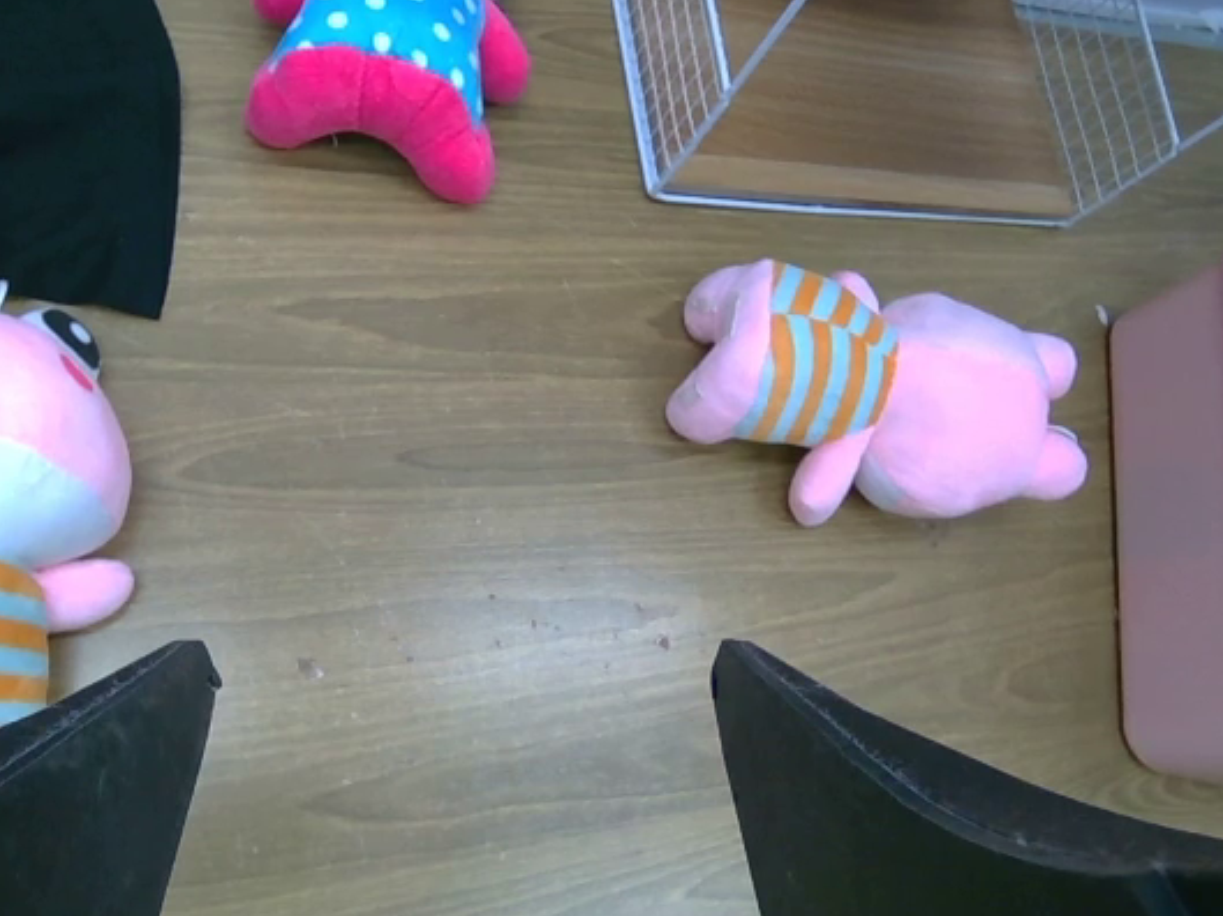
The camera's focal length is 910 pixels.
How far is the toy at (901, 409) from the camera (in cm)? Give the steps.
Actual size ≈ 19.7 cm
Edges: (688, 377), (1074, 435)
Apparent size = √((1074 - 688)² + (435 - 377)²) = 390 px
Depth = focal length · actual size / apparent size = 910 · 19.7 / 390 = 46.0 cm
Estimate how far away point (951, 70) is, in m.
0.57
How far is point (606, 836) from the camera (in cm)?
40.7
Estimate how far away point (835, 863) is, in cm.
9.8
